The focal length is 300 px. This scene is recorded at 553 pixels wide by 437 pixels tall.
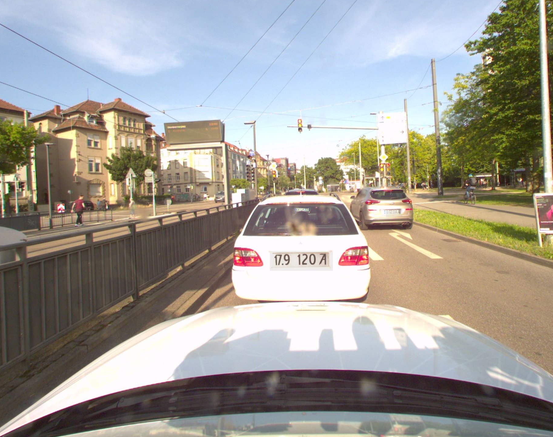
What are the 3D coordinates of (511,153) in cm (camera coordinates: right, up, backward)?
(1264, 342, -1455)

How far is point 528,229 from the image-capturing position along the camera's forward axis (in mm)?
7567

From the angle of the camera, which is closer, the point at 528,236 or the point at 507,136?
the point at 528,236

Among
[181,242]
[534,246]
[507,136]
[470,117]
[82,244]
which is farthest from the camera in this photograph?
[470,117]

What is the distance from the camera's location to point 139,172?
140 feet

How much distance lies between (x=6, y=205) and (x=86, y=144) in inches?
711

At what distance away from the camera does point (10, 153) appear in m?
31.2

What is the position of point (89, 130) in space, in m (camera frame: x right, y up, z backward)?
(-28.66, 13.63, -47.39)

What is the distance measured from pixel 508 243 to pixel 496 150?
13.1m

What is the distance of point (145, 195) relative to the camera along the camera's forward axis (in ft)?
177

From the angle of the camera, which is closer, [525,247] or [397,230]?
[525,247]

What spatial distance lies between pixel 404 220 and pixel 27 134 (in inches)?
1419

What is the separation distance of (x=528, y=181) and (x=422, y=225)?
81.0ft

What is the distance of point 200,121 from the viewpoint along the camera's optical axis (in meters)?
8.54

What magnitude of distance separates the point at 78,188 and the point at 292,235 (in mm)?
52324

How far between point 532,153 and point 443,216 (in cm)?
671

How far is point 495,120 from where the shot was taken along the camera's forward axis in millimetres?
14093

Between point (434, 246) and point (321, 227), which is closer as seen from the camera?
point (321, 227)

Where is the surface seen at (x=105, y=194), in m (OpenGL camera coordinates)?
(-27.16, 4.02, -49.95)

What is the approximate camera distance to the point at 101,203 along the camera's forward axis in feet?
131

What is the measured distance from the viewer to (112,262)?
355cm

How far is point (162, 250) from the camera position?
4.68 meters

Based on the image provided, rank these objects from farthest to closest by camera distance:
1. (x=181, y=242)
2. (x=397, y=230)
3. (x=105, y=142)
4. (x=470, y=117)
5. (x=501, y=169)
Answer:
(x=105, y=142)
(x=470, y=117)
(x=501, y=169)
(x=397, y=230)
(x=181, y=242)
